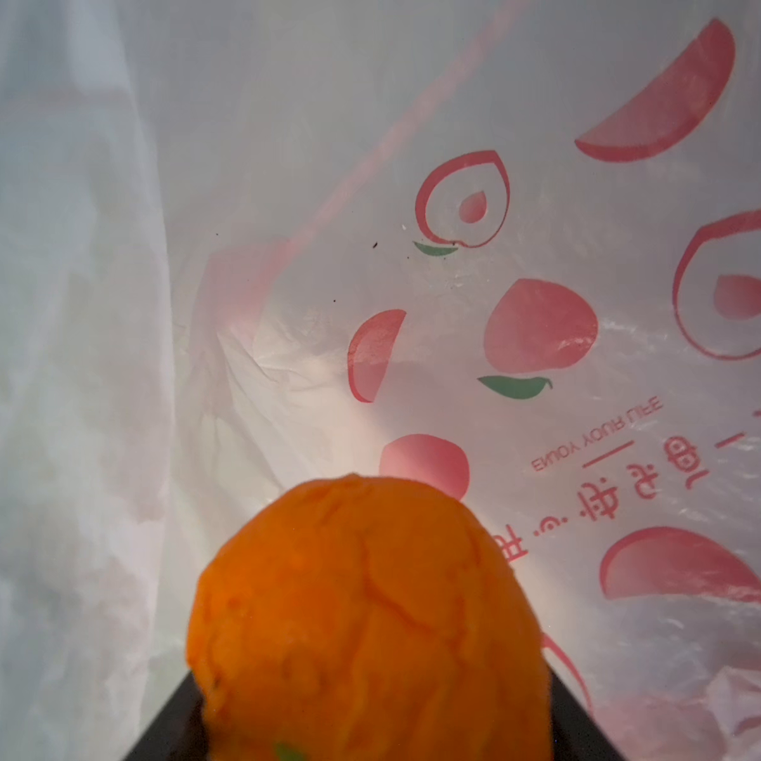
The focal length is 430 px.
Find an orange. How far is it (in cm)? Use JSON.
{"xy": [370, 612], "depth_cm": 6.5}
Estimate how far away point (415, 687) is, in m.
0.061
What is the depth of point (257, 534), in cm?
7.7
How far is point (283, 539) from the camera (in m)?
0.074
